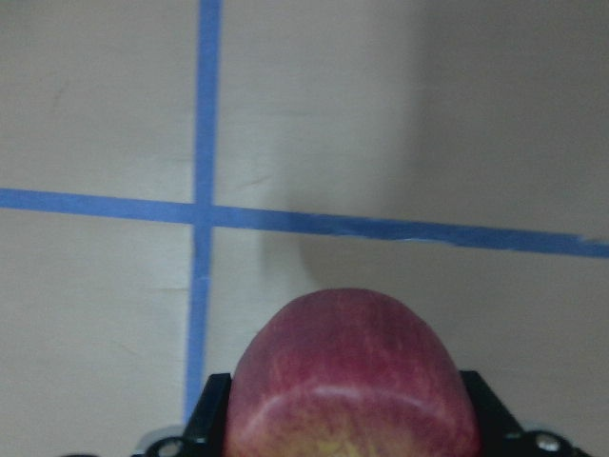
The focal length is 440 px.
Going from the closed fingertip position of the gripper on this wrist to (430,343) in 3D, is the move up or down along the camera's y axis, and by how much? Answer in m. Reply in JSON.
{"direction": "up", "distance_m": 0.027}

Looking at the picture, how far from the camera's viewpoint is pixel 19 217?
0.217 meters

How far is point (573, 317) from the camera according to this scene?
210 millimetres

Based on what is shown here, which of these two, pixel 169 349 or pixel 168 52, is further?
pixel 169 349

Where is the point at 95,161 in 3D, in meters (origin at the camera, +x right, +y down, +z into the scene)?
(-0.099, -0.032, 0.207)

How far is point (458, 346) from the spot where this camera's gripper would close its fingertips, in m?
0.084

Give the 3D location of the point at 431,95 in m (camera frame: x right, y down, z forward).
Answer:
(0.053, -0.058, 0.190)

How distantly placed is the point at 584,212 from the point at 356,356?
0.491 ft

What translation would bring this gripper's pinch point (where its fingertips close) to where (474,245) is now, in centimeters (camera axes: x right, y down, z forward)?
(6.5, -5.1, 4.4)

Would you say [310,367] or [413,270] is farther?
[413,270]

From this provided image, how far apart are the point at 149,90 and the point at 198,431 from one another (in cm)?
14.7

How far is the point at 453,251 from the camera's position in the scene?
206mm

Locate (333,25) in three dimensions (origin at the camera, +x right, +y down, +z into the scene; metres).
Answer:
(0.011, -0.086, 0.185)

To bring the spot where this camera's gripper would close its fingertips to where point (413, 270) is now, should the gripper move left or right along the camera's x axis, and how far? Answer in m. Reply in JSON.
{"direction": "right", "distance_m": 0.038}

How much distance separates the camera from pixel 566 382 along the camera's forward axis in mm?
218

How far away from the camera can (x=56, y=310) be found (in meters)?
0.229

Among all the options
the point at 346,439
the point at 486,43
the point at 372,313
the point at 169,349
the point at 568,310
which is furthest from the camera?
the point at 169,349

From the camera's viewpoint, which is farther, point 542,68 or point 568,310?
point 568,310

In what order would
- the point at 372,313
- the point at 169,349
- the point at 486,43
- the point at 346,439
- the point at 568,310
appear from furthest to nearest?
the point at 169,349
the point at 568,310
the point at 486,43
the point at 372,313
the point at 346,439

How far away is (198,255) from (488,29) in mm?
163

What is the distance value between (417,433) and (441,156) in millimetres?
128

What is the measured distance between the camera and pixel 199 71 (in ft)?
0.636

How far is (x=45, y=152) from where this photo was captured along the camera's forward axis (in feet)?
0.682

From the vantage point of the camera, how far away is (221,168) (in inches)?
8.03

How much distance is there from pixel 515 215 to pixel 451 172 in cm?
3.5

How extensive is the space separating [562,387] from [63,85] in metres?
0.279

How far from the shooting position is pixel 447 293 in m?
0.211
